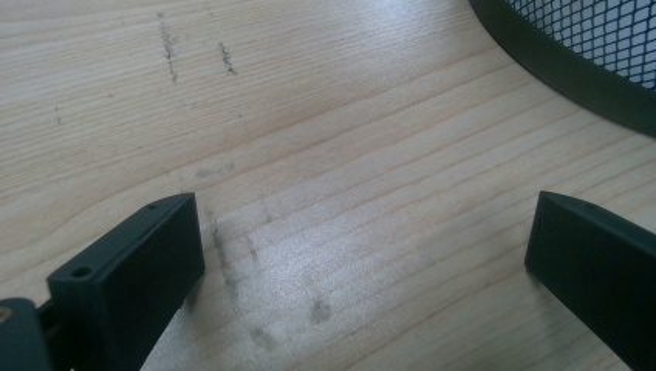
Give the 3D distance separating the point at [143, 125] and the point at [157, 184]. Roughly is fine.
About 0.03 meters, straight-line.
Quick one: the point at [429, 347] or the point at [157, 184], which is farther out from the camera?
I'd go with the point at [157, 184].
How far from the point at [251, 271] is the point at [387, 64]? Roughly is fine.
Roughly 0.10 meters in a straight line.
